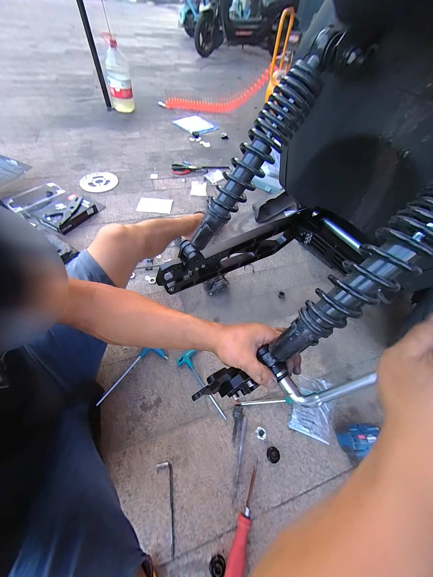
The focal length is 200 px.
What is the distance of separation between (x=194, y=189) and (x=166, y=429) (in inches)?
39.39

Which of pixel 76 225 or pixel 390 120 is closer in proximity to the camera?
pixel 390 120

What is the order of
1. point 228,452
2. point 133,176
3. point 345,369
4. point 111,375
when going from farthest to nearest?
point 133,176
point 345,369
point 111,375
point 228,452

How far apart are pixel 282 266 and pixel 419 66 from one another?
0.625m

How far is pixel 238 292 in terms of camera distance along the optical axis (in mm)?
728

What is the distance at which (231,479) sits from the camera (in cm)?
45.7

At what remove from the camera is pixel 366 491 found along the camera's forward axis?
0.489ft

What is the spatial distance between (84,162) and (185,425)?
1267 mm

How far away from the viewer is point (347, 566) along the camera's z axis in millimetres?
127

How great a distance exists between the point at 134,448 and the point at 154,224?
1.910ft

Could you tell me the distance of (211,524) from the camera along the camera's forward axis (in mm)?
417

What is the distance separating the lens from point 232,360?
0.274 metres

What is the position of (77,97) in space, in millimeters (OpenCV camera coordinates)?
(-969, -1332, 1425)

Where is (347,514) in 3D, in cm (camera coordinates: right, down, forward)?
(9.4, 16.2, 14.6)

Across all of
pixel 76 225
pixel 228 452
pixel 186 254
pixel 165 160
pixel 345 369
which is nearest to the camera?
pixel 186 254

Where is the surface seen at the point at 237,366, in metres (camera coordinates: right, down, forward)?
(0.029, 0.105, 0.276)

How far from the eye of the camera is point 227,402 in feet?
1.775

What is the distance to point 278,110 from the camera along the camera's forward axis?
0.860 feet

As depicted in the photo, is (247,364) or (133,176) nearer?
(247,364)

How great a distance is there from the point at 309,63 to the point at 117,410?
715 mm

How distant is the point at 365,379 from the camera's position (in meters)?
0.220

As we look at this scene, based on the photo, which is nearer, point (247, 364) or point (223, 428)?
point (247, 364)

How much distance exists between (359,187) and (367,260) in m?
0.239
